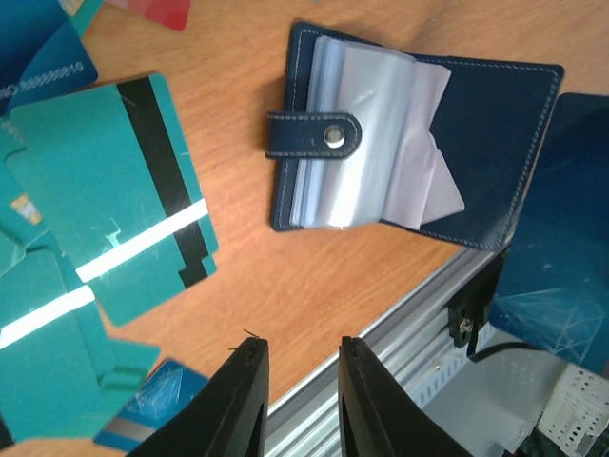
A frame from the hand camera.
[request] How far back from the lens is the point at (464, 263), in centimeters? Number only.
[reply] 35.3
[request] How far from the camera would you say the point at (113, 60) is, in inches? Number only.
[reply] 5.3
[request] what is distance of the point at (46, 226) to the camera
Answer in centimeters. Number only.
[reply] 14.0
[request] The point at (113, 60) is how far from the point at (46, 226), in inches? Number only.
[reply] 2.6
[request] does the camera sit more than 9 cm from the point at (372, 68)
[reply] yes
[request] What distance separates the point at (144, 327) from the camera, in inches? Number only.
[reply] 7.1
